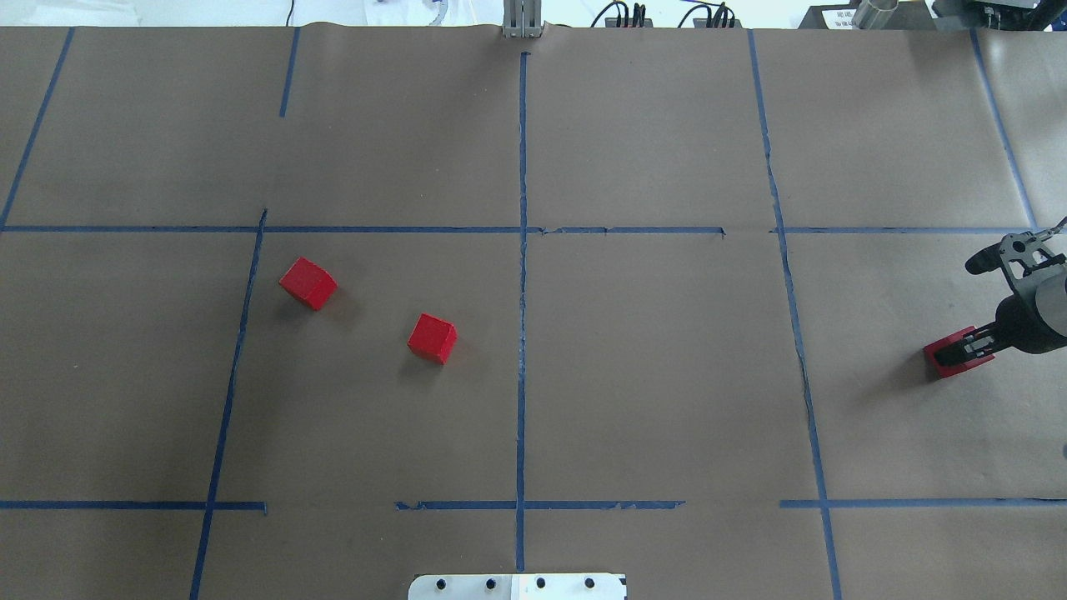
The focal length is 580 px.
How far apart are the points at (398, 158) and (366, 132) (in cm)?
7.9
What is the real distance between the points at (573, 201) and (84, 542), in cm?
80.1
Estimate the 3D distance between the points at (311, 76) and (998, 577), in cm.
123.5
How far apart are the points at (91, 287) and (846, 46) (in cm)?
128.9
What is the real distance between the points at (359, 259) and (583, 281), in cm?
34.0
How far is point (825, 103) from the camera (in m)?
0.985
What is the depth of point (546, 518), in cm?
75.2
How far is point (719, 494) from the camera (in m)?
0.765
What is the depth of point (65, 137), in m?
0.948
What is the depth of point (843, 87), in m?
0.992
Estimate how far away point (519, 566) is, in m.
0.732
